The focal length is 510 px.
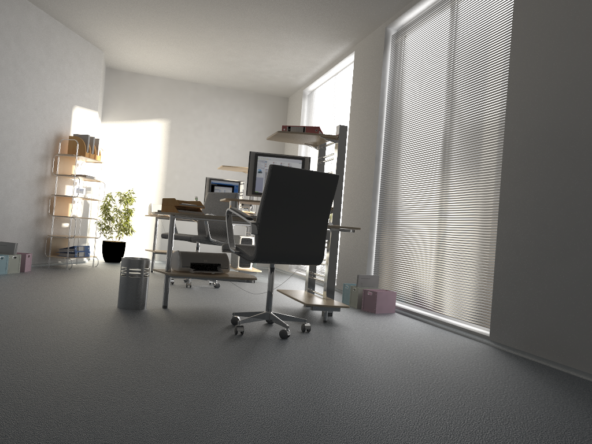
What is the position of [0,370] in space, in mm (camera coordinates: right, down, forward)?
(-1197, 604, 2080)

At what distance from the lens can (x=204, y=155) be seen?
8.49m

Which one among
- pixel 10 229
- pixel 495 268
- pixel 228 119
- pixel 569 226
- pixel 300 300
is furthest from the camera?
pixel 228 119

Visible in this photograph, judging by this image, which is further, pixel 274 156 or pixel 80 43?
pixel 80 43

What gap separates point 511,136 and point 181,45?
474 cm

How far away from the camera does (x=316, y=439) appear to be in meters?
1.65

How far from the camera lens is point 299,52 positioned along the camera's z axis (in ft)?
21.8

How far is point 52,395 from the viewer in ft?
6.07

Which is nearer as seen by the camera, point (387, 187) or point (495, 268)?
point (495, 268)

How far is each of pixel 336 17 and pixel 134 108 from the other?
4.03 m

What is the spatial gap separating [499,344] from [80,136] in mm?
5439

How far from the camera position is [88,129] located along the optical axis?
278 inches

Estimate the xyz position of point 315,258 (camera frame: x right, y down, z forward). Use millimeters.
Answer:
(128, 235, 3286)

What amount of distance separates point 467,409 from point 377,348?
1026mm

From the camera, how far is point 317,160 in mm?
4631

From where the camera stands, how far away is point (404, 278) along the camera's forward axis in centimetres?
480

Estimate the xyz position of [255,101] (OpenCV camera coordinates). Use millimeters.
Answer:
(-686, -2058, 8751)

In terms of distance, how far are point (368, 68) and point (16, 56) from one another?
153 inches

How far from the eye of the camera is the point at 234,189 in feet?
22.9

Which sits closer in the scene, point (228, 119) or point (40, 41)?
point (40, 41)

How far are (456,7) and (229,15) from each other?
2.52 m

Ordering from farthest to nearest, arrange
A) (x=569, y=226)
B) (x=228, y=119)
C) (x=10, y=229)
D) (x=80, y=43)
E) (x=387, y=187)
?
1. (x=228, y=119)
2. (x=80, y=43)
3. (x=10, y=229)
4. (x=387, y=187)
5. (x=569, y=226)

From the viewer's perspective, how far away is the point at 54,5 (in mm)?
5778
